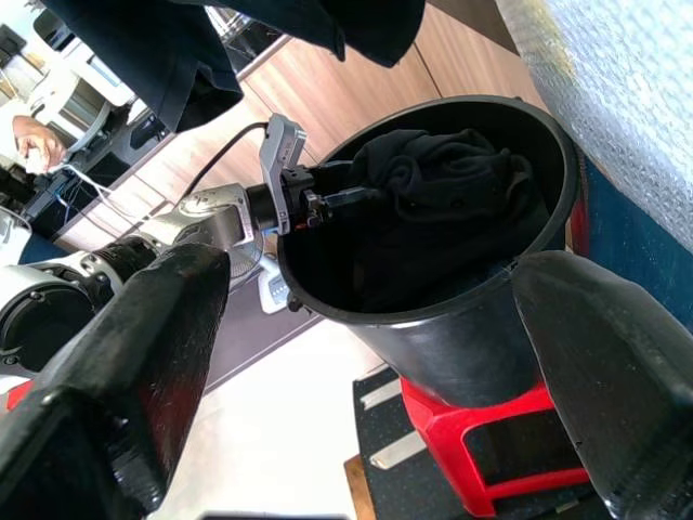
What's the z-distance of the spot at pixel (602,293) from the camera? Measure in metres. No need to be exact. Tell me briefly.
0.07 m, roughly.
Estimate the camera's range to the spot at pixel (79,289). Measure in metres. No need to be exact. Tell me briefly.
It's 0.29 m away.
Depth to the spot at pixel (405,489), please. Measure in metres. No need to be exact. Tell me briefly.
Around 0.83 m.
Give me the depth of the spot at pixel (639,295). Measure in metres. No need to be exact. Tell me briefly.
0.07 m, roughly.
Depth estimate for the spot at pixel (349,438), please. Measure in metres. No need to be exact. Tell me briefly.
Approximately 1.02 m.
